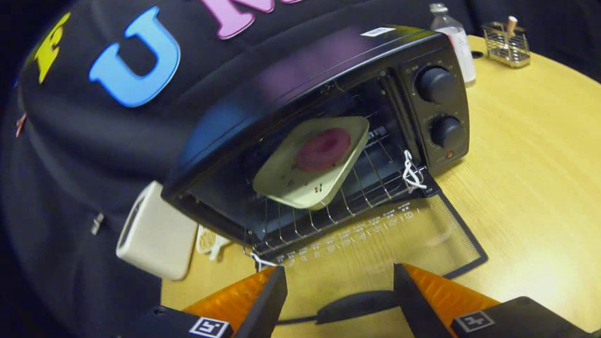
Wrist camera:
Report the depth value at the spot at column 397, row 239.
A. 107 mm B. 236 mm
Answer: B. 236 mm
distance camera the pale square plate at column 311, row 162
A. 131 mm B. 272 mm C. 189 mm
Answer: B. 272 mm
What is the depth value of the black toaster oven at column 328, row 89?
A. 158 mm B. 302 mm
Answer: A. 158 mm
